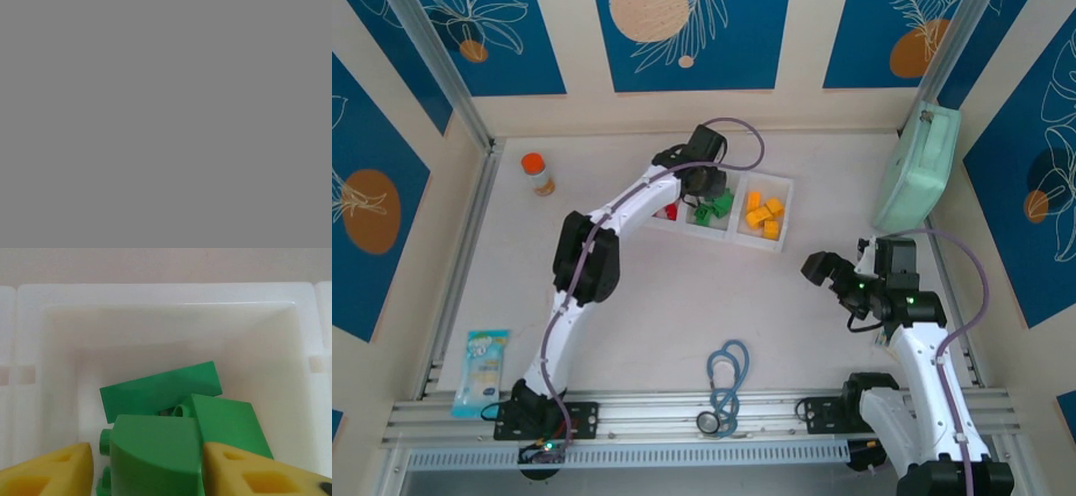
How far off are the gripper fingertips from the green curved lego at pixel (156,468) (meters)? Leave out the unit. 0.01
